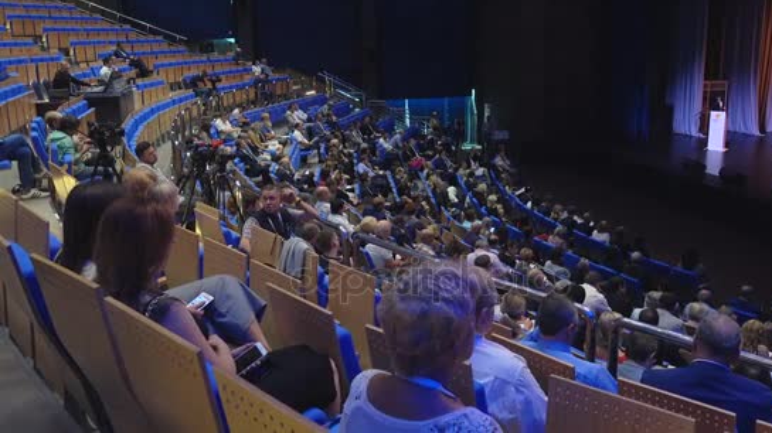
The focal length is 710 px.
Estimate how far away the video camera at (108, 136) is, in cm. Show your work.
Opposite edges: (87, 135), (123, 135)
Real size ~ 24.3 cm
Size in the image = 123 - 87 = 36 px
Depth = focal length * real size / size in the image = 710 * 24.3 / 36 = 479.2 cm
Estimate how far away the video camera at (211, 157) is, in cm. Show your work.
Opposite edges: (188, 155), (234, 155)
Real size ~ 32.2 cm
Size in the image = 234 - 188 = 46 px
Depth = focal length * real size / size in the image = 710 * 32.2 / 46 = 497.0 cm
